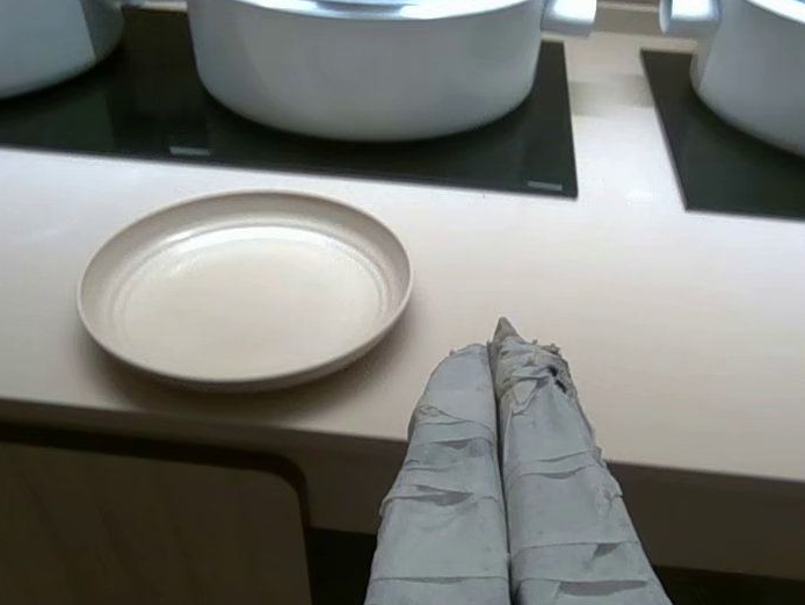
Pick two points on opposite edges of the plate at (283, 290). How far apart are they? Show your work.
Actual span ~ 19.8 cm
Edge pixels: (79, 290), (411, 290)
Span in pixels = 411 - 79 = 332 px
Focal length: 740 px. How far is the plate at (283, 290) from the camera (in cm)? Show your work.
Depth = focal length * actual span / span in pixels = 740 * 19.8 / 332 = 44.1 cm
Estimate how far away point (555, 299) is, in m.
0.491
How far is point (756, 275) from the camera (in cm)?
52.2
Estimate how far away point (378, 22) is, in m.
0.547
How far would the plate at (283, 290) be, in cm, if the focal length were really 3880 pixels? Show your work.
Depth = focal length * actual span / span in pixels = 3880 * 19.8 / 332 = 231.4 cm
